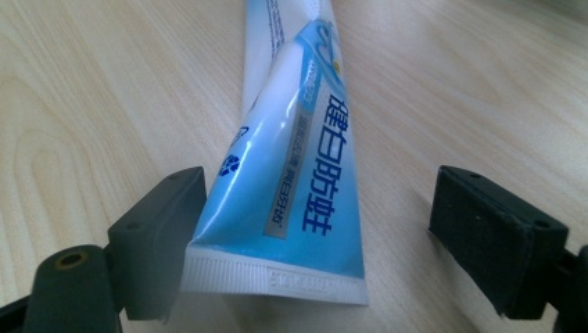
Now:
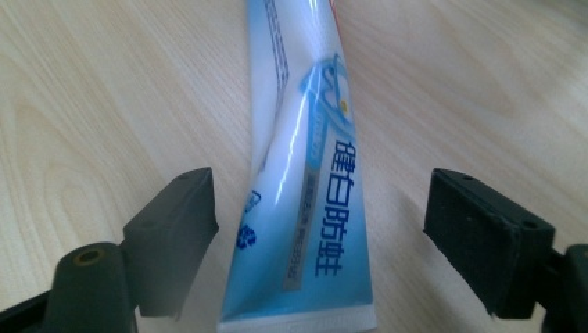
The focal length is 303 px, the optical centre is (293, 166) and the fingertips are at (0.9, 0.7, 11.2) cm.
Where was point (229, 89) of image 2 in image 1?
[223, 70]
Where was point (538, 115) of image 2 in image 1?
[525, 104]
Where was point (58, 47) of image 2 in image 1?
[57, 30]
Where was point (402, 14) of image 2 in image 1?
[392, 18]
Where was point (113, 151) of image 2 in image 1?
[96, 121]
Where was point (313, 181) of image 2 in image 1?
[304, 123]
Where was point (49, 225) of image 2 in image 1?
[12, 189]
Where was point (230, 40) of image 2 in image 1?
[228, 31]
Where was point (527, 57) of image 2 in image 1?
[509, 57]
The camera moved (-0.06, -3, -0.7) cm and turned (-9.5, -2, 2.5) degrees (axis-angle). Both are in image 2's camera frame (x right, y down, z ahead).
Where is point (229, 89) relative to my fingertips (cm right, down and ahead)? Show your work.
In image 1: (223, 70)
Lens distortion: small
Corrected for the turn = (223, 70) rotated by (9.5, 2, -2.5) degrees = (224, 15)
Shift in y = 15 - 89 = -74 px
Pixels from centre = 15 - 166 = -151 px
Depth = (focal length · move down - pixels from centre · move ahead) / shift = (303 · (-3) - (-151) · (-0.7)) / (-74) = (-909 - 105.7) / (-74) = -1014.7 / (-74) = 13.7 cm
Right of the camera = (x - centre x) · depth / focal length = (229 - 293) · 13.7 / 303 = -2.9 cm
Down from the camera = (y - centre y) · depth / focal length = (89 - 166) · 13.7 / 303 = -3.5 cm
From the fingertips = (right, down, depth) - fingertips = (-2.9, -3.5, 13.7) - (0.9, 0.7, 11.2) = (-3.8, -4.2, 2.5) cm
If I closed now, would that point be between the fingertips? no
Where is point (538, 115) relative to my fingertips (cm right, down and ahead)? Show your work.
In image 1: (525, 104)
Lens distortion: small
Corrected for the turn = (525, 104) rotated by (9.5, 2, -2.5) degrees = (551, 35)
Shift in y = 35 - 115 = -80 px
Pixels from centre = 35 - 166 = -131 px
Depth = (focal length · move down - pixels from centre · move ahead) / shift = (303 · (-3) - (-131) · (-0.7)) / (-80) = (-909 - 91.7) / (-80) = -1000.7 / (-80) = 12.5 cm
Right of the camera ≈ 10.3 cm
Down from the camera ≈ -2.1 cm
From the fingertips = (right, down, depth) - fingertips = (10.3, -2.1, 12.5) - (0.9, 0.7, 11.2) = (9.4, -2.8, 1.3) cm
If I closed now, would that point be between the fingertips? no
